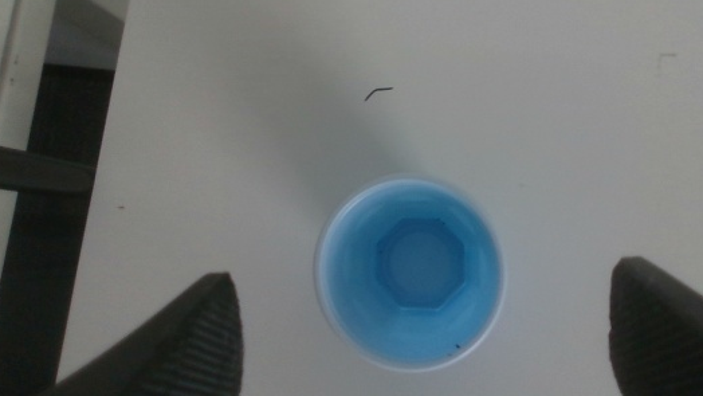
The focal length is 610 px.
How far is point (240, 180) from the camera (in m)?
0.33
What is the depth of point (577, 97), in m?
0.32
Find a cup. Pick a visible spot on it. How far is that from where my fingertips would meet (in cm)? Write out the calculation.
Where the fingertips would meet: pixel (430, 313), depth ≈ 11.9 cm
Cup: pixel (408, 269), depth ≈ 30.7 cm
Ahead = object depth − fingertip depth = 30.7 − 11.9 = 18.8 cm
Right of the fingertips ≈ -0.5 cm
Down from the fingertips ≈ 2.7 cm
Distance = √(ahead² + right² + down²) = √(18.8² + (-0.5)² + 2.7²) = 19.0 cm
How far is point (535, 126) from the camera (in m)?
0.32
